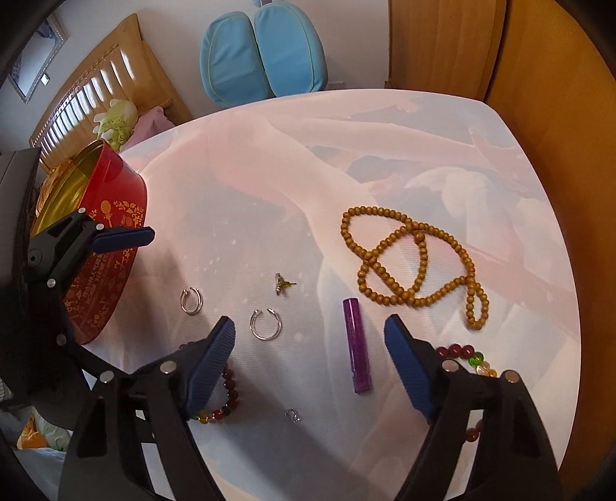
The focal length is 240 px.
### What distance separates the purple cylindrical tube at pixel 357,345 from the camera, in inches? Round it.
5 in.

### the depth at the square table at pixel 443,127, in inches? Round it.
8 in.

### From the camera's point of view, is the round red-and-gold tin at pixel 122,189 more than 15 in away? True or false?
False.

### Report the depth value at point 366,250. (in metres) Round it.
0.16 m.

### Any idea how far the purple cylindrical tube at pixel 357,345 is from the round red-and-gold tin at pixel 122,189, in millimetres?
265 mm.

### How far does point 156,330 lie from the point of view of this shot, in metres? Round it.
0.17 m.

